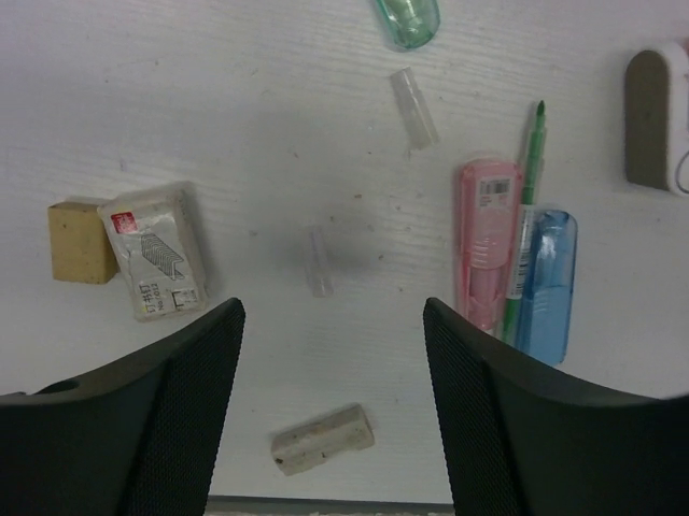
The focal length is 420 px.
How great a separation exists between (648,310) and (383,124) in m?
0.180

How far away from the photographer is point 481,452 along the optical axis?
0.286 ft

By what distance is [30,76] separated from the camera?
161mm

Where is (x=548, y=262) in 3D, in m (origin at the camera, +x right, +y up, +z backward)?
(0.095, -0.001, -0.202)

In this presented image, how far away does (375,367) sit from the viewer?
223 millimetres

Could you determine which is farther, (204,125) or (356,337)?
(356,337)

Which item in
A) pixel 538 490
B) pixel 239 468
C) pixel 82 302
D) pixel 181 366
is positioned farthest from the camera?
pixel 239 468

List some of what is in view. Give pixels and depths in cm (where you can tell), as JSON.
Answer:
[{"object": "wrapped eraser", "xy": [156, 249], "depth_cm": 17.4}, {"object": "thin green pen", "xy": [528, 204], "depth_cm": 19.3}, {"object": "desk", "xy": [215, 97], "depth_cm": 17.0}, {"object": "tan block", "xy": [79, 242], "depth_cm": 17.2}, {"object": "small clear cap", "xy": [318, 261]}, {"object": "grey block", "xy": [321, 439], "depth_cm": 22.5}]

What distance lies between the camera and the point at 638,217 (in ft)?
0.687

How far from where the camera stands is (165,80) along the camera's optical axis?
0.166m

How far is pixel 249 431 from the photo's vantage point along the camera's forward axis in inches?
9.01

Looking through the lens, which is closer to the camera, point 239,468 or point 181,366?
point 181,366

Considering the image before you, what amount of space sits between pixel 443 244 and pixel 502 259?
0.093 ft

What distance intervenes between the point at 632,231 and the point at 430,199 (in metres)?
0.109

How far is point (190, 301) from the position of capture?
18.4 cm

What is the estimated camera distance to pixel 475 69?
0.177m

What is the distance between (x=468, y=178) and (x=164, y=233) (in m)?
0.132

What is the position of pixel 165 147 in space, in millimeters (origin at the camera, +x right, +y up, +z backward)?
(-78, 48, -175)
